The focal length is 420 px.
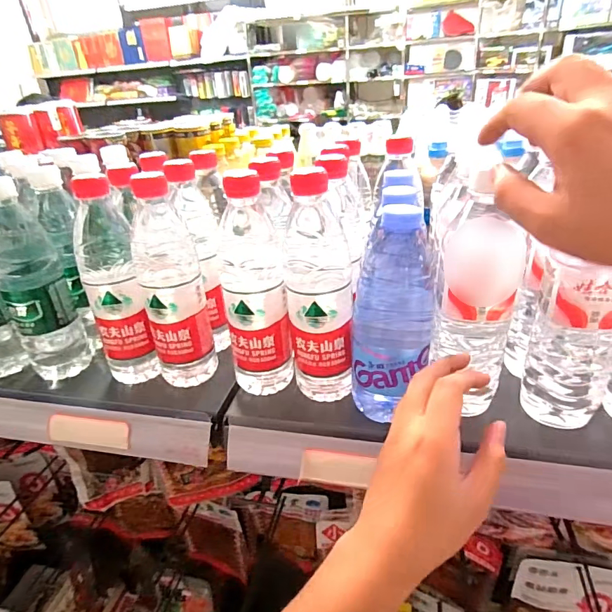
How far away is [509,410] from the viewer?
16.06 inches

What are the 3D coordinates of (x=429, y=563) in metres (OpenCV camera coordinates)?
(0.076, 0.158, 0.261)

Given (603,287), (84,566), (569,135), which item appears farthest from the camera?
(84,566)

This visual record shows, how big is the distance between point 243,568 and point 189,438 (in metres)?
0.644

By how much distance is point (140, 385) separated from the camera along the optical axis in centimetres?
48.2

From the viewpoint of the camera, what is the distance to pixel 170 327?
0.431 meters

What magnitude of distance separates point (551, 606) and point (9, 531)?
3.724 ft

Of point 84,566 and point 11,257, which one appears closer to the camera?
point 11,257

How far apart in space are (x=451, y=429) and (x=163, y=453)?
0.984 feet

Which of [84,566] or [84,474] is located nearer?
[84,474]

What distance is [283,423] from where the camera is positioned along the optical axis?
17.11 inches

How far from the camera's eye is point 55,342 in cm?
50.8

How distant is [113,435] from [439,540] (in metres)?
0.331

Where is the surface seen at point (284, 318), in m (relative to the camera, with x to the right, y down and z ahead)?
(-0.021, 0.012, 0.418)

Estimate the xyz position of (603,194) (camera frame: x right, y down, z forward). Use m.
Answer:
(0.136, -0.051, 0.193)

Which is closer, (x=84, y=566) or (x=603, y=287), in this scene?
(x=603, y=287)

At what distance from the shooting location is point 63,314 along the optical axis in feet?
1.581

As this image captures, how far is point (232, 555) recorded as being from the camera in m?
0.893

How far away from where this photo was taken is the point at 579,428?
38.7 cm

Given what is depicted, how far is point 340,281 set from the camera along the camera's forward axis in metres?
0.375

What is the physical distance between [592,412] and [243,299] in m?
0.339

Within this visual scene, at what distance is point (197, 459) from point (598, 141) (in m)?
0.405

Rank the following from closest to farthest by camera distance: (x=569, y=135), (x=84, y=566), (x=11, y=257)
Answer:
(x=569, y=135) < (x=11, y=257) < (x=84, y=566)
